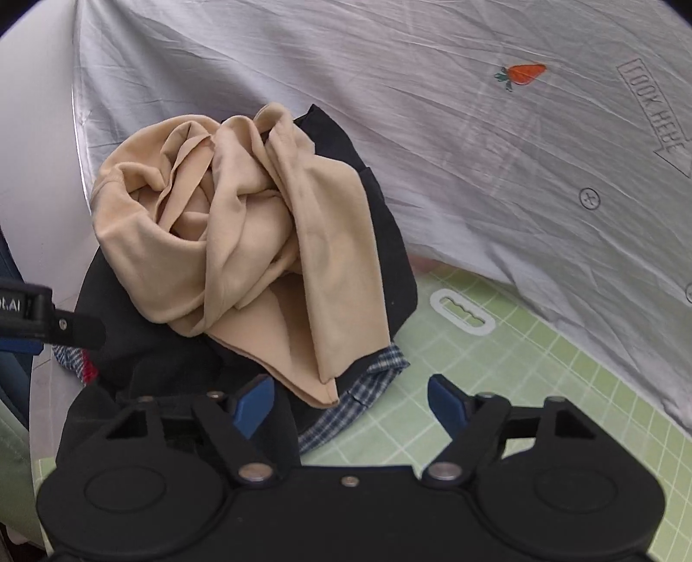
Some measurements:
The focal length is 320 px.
**Quick one: depth of the point at [551, 327] in cm? Return JSON.**
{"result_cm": 39.2}

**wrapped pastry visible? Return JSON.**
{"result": false}

**the point at [425, 306] further than 90 cm from cam
Return JSON.**
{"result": false}

**Point to the green grid mat. Return JSON.**
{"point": [540, 389]}

**Find the blue checked shirt and give the pixel. Return JSON.**
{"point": [368, 381]}

